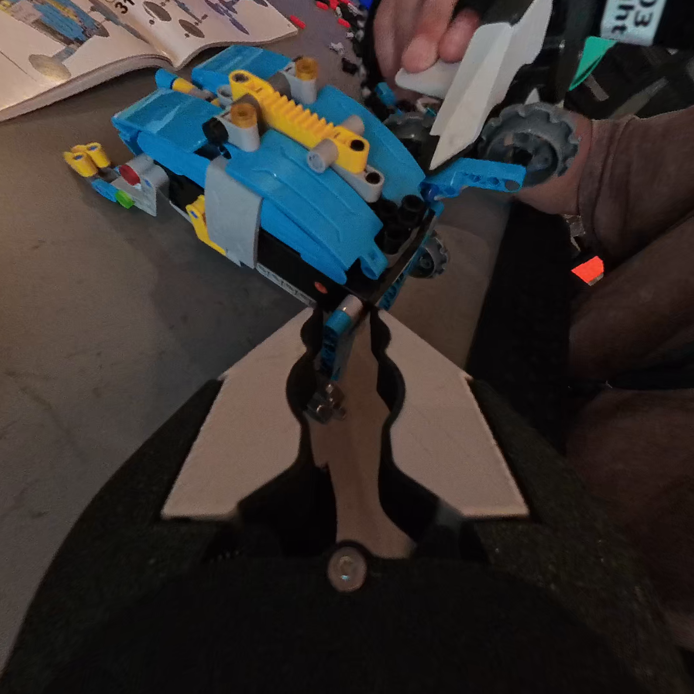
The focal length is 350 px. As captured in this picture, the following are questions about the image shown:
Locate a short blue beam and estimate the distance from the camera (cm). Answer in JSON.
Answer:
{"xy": [334, 344], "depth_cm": 13.5}

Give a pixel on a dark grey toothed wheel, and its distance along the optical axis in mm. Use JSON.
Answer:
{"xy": [531, 144], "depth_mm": 141}

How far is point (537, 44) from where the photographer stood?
0.525 feet

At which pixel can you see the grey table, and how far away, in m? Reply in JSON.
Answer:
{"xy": [46, 353], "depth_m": 0.141}

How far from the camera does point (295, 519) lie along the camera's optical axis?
0.164 meters

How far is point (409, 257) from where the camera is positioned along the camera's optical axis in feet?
0.454

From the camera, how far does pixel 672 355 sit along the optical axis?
10.91 inches

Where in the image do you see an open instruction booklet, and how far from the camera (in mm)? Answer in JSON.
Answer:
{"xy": [69, 13], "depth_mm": 191}

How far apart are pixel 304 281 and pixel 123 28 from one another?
21.5 cm

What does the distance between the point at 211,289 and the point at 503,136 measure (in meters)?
0.155

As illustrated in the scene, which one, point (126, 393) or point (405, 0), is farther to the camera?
point (405, 0)

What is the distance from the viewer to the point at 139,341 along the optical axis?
161 mm

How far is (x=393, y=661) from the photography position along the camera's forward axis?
44 millimetres

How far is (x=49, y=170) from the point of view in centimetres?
16.9

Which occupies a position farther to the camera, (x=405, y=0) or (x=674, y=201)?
(x=674, y=201)

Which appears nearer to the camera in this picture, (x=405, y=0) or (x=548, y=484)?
(x=548, y=484)

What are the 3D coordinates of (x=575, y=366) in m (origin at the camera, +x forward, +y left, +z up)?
(0.342, -0.224, -0.019)

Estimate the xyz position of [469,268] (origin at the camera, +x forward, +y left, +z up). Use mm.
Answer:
(344, -121, 78)

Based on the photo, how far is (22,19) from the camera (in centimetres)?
17.9

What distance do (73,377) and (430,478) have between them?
146mm

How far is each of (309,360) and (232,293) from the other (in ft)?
0.364
